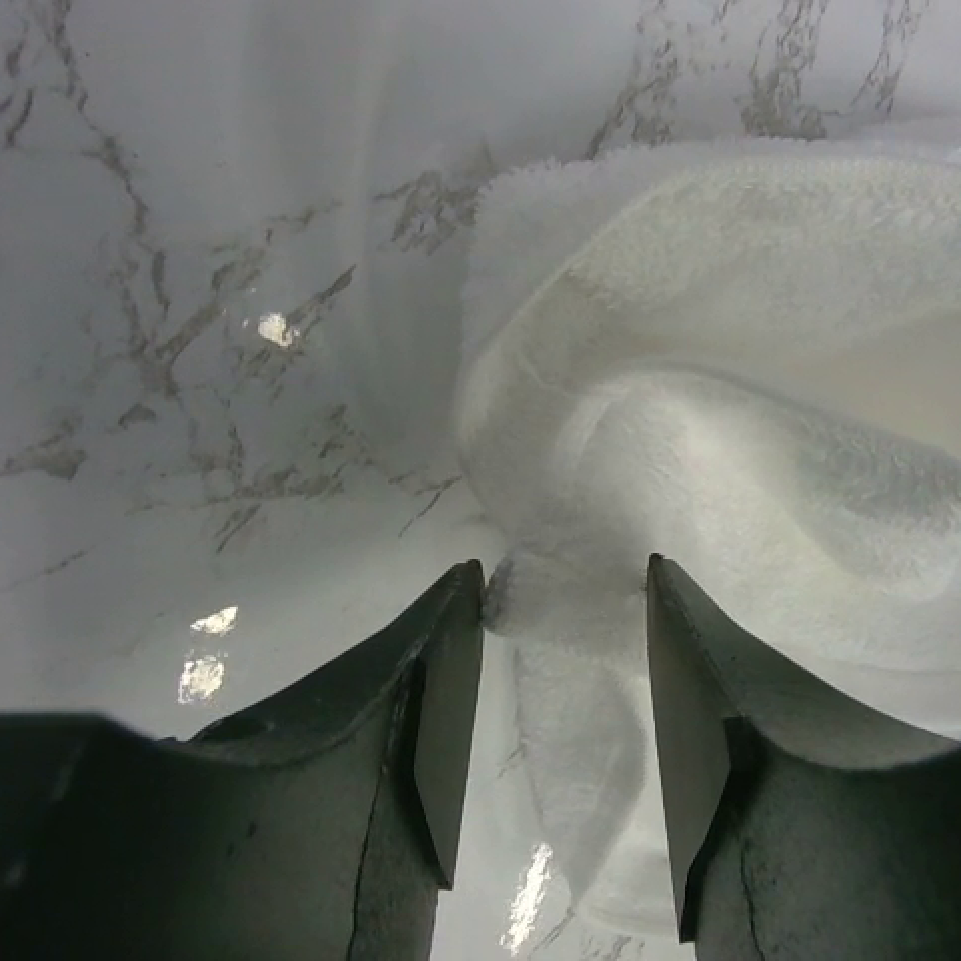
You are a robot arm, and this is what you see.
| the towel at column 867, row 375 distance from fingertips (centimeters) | 9.6 |
